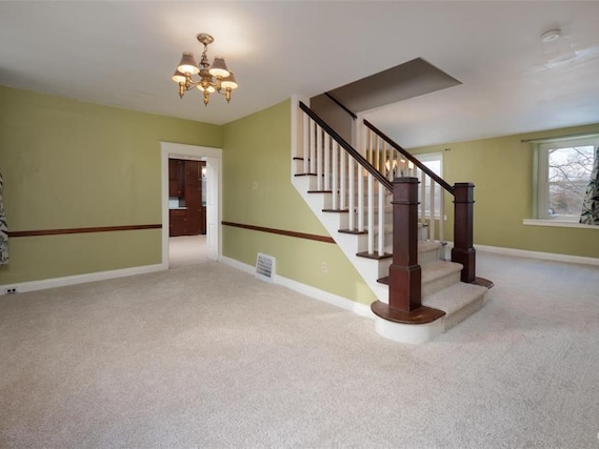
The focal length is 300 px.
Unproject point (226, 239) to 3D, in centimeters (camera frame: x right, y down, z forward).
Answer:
(-124, 25, 510)

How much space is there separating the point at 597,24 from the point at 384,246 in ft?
7.54

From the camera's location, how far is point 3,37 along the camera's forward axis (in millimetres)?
2338

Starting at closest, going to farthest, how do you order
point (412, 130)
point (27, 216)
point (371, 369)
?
point (371, 369)
point (27, 216)
point (412, 130)

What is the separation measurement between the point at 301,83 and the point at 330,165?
100cm

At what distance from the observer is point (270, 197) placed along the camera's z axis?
414 cm

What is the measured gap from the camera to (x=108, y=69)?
9.63 feet

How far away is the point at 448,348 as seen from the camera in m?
2.24

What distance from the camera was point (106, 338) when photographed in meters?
2.40

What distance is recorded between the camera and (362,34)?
2282 mm

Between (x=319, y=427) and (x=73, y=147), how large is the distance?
14.1 ft

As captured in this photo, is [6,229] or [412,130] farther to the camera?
[412,130]

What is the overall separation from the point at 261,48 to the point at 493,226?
5737 mm

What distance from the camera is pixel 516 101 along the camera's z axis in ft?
12.7

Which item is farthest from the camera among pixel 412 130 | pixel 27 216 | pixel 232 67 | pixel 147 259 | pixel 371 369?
pixel 412 130

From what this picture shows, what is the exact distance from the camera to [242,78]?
10.2 ft

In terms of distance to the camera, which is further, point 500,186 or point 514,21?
point 500,186

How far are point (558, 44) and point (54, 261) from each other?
18.5 ft

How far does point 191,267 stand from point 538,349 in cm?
438

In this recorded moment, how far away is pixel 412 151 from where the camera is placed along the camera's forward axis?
720 centimetres

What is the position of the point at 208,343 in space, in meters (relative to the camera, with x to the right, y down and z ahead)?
(-0.71, 0.92, 2.33)

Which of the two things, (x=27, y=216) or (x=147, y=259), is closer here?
(x=27, y=216)

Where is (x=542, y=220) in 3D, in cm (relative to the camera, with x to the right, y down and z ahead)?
(442, -8, 548)
